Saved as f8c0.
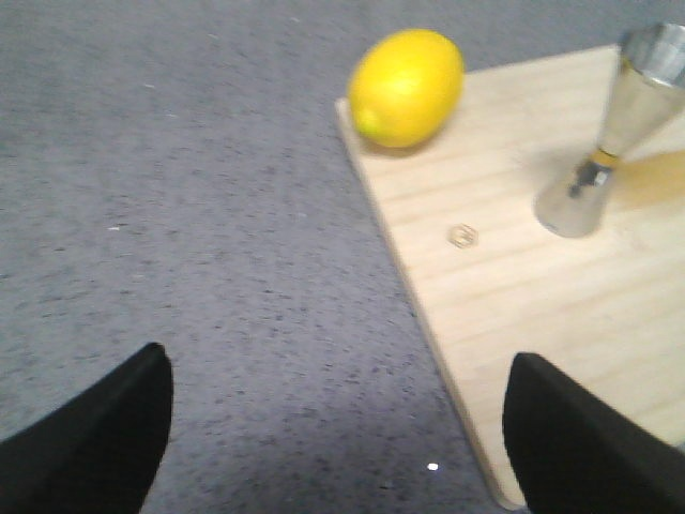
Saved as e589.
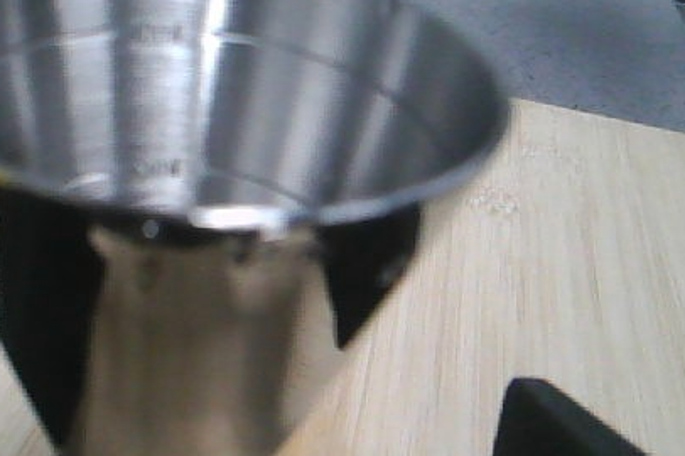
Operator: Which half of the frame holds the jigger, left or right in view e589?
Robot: left
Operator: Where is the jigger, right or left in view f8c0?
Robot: right
